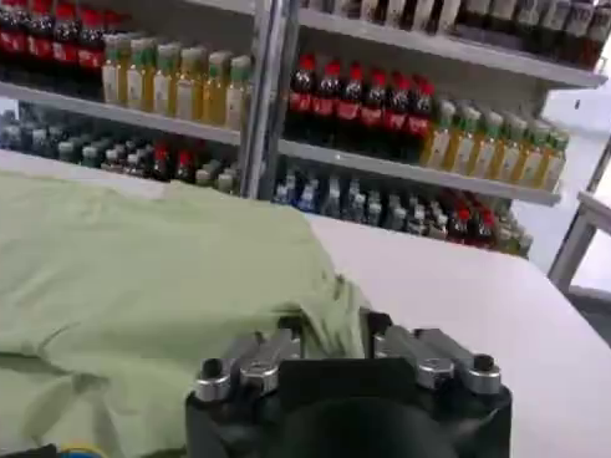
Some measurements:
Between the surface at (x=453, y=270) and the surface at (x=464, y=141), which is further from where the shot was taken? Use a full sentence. From the camera's viewpoint, the farther of the surface at (x=464, y=141) and the surface at (x=453, y=270) is the surface at (x=464, y=141).
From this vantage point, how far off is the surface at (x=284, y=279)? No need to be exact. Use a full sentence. The surface at (x=284, y=279) is at a depth of 0.37 meters.
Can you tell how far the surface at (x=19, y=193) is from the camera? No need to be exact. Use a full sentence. The surface at (x=19, y=193) appears at a camera distance of 0.44 meters.
